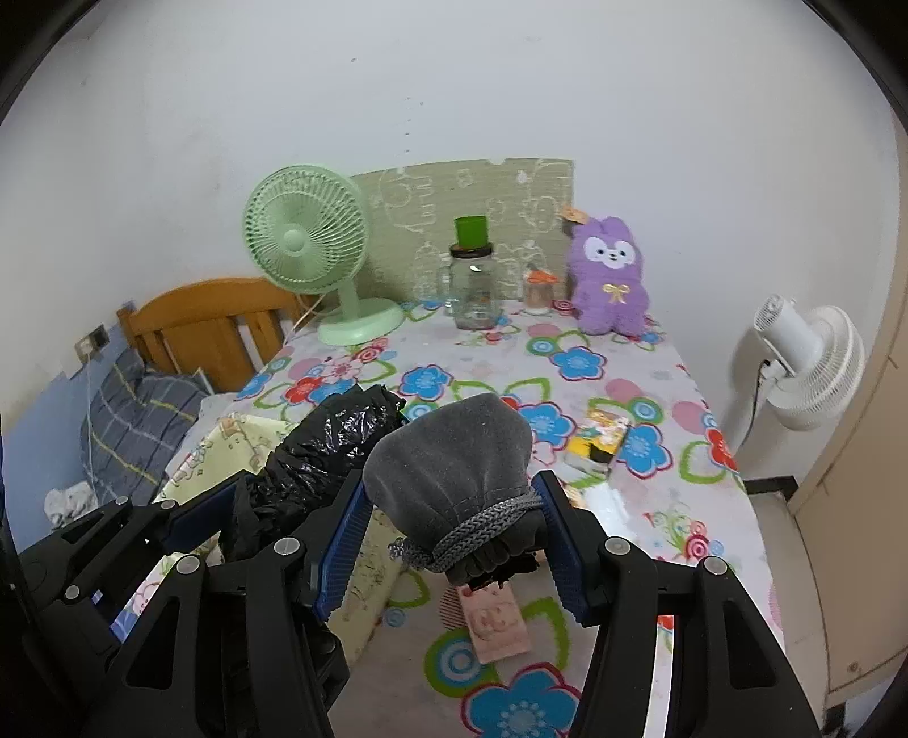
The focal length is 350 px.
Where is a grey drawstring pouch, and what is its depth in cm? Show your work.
Pixel: (449, 475)
Opposite edges: (392, 521), (528, 463)
Span in pixels = sqrt((528 - 392)**2 + (521 - 463)**2) = 148 px
True span ~ 4.4 cm
Depth = focal length * true span / span in pixels = 350 * 4.4 / 148 = 10.4 cm
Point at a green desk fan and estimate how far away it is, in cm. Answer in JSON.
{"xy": [304, 221], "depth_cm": 42.8}
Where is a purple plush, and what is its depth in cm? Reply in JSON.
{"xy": [610, 298], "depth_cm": 50.8}
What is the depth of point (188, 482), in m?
0.25
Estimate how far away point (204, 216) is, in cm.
65.7
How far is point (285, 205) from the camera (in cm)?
41.5
